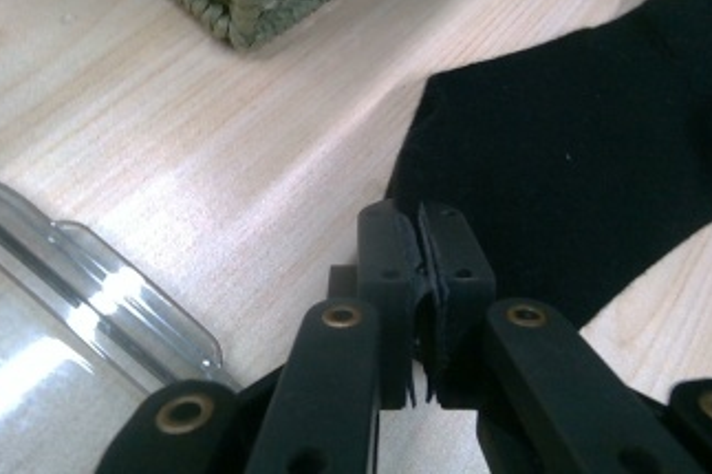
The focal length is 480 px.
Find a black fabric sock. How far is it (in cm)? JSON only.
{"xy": [596, 139], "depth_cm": 15.5}
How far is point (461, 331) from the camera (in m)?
0.075
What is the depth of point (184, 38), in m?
0.122
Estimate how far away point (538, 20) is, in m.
0.169
